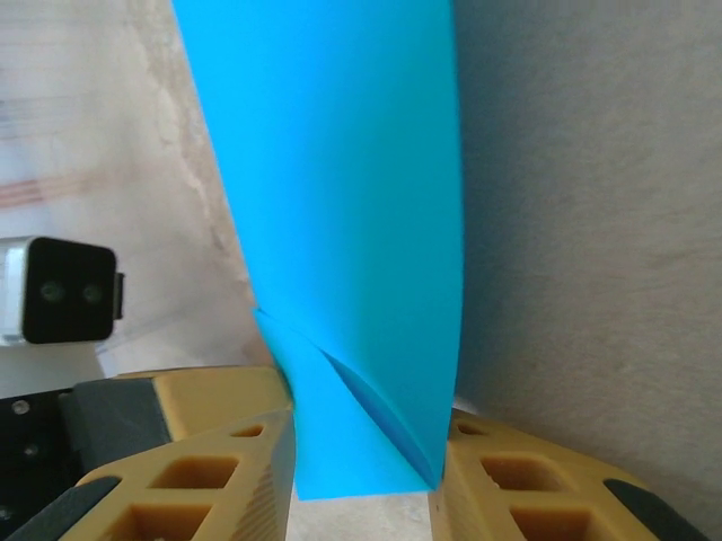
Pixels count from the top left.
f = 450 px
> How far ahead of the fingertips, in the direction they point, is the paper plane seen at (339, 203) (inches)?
Around 0.7 in forward.
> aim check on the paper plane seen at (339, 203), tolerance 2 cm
No
